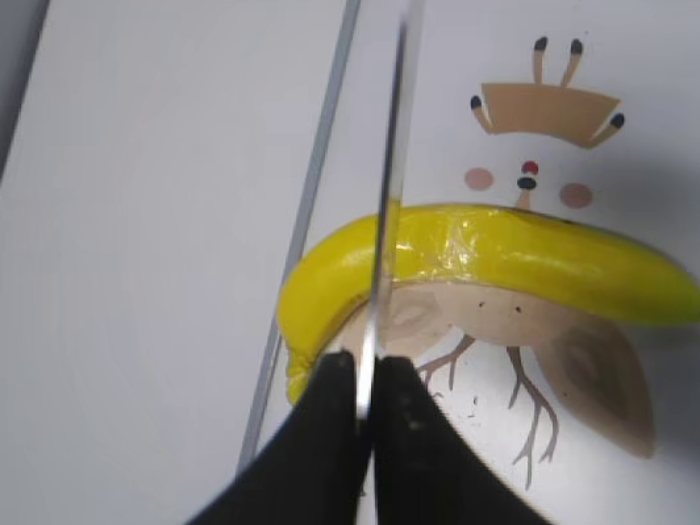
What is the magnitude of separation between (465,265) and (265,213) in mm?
121

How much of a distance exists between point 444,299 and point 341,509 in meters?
0.224

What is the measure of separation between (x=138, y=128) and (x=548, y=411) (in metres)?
0.268

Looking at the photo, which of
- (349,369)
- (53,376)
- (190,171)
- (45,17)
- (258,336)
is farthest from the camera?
(45,17)

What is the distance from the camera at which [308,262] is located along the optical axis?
0.293 meters

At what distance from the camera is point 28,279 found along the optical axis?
39.8 centimetres

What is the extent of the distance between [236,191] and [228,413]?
0.116 m

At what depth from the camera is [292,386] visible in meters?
0.310

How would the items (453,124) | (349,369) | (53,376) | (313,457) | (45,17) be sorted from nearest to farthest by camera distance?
(313,457) < (349,369) < (453,124) < (53,376) < (45,17)

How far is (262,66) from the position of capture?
345mm

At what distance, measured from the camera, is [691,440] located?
25.6 centimetres

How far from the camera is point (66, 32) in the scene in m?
0.401

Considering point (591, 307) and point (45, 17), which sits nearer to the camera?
point (591, 307)

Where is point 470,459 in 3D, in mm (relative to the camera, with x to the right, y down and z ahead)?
(16, 25, 85)

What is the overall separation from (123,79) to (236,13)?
0.082 m

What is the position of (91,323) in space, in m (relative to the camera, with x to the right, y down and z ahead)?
(-0.149, 0.035, 0.377)

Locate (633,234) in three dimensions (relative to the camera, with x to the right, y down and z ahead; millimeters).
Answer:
(118, -12, 269)

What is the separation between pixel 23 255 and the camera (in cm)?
40.1

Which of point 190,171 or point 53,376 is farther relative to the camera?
point 53,376

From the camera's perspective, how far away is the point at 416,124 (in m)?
0.307

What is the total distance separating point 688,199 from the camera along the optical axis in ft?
0.861

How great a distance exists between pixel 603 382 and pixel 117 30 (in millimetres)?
329

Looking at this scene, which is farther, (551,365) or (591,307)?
(551,365)
